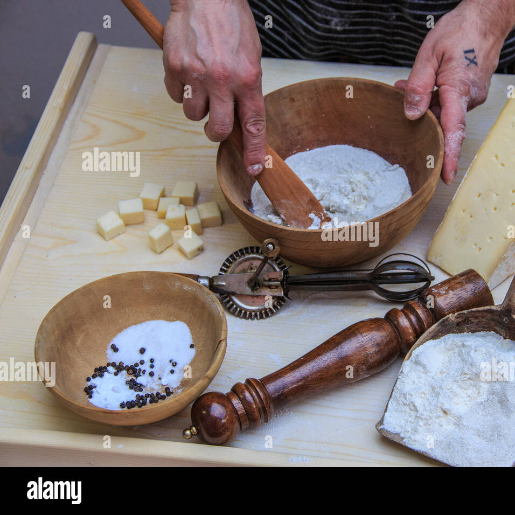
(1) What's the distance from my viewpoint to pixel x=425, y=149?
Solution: The camera is 1001 millimetres from pixel x=425, y=149.
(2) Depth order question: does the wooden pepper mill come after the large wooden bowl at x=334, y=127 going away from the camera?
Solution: no
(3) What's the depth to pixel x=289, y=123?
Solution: 1048 millimetres, roughly.
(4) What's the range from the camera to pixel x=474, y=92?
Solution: It's roughly 1034 millimetres from the lens.
